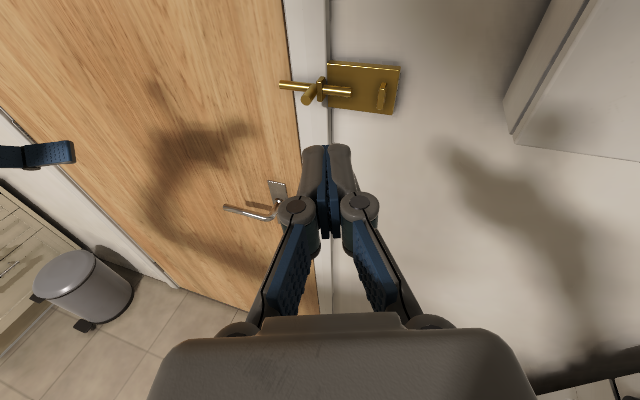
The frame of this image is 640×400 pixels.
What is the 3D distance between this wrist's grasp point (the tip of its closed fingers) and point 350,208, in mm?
40

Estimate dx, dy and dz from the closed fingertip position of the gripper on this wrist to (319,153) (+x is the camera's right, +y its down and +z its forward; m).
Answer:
(-0.004, -0.012, -0.006)

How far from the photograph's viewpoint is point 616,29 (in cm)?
17.7

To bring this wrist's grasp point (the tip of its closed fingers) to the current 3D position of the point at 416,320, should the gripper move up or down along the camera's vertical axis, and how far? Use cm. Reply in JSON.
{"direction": "down", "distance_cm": 4.1}

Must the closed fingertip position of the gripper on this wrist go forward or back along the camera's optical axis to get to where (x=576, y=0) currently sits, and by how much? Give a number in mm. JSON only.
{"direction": "forward", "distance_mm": 60}

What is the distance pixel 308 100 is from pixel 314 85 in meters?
0.029

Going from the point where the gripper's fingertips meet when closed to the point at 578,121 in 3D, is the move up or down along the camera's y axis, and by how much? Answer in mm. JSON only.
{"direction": "up", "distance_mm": 55}

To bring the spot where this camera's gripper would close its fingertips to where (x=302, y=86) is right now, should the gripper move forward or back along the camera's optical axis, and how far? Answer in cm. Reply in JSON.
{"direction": "forward", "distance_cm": 21.7}

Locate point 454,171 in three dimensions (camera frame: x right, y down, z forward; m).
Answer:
(0.201, -0.043, 0.399)

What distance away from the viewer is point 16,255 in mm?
1270

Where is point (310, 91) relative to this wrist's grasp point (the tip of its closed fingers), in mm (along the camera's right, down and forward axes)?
(-16, -126, 200)

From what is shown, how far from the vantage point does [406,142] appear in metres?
0.391

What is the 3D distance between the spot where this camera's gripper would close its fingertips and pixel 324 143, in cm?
29.9

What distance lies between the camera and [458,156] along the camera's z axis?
1.244 ft

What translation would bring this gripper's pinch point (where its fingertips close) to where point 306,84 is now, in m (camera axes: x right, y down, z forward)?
(-0.022, -0.142, 0.216)

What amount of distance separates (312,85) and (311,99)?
0.026 metres

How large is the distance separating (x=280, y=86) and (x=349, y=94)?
9.7 centimetres

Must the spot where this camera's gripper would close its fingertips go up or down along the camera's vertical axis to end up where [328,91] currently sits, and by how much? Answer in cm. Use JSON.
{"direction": "up", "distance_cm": 13.0}

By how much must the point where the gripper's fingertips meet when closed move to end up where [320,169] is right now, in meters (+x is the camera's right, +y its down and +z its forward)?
(-0.004, -0.003, -0.015)

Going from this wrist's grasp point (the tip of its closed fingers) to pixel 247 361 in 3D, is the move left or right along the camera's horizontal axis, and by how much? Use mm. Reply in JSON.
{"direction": "left", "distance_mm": 18}
